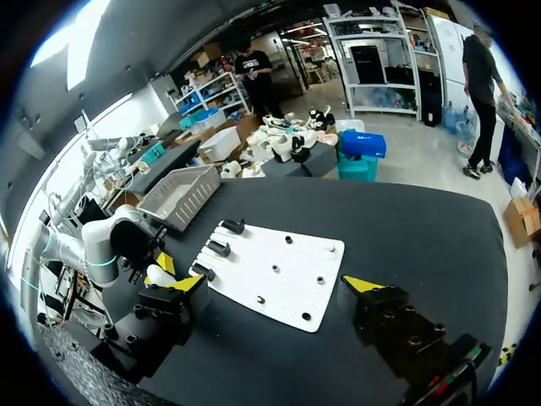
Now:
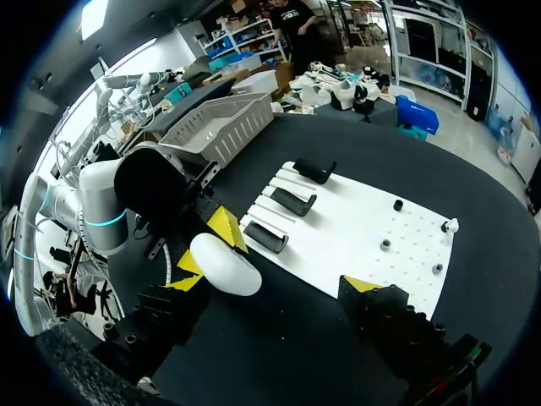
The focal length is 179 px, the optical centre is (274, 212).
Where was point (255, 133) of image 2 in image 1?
[206, 199]
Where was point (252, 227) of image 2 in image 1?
[196, 266]
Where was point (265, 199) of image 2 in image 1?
[206, 248]
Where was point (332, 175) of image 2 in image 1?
[246, 226]
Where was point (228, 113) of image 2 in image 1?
[189, 181]
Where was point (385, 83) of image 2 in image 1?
[329, 122]
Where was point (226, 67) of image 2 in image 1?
[194, 125]
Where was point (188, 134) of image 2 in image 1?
[160, 199]
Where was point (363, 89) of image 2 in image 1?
[300, 138]
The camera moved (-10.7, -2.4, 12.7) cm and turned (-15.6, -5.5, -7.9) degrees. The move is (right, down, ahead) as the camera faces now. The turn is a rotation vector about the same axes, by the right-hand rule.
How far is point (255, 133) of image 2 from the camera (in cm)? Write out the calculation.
Match in image 1: (206, 199)
Lens distortion: too large to triangulate
Depth: about 40.6 cm
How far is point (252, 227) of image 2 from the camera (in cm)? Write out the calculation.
Match in image 1: (196, 266)
Lens distortion: too large to triangulate
Depth: about 22.6 cm
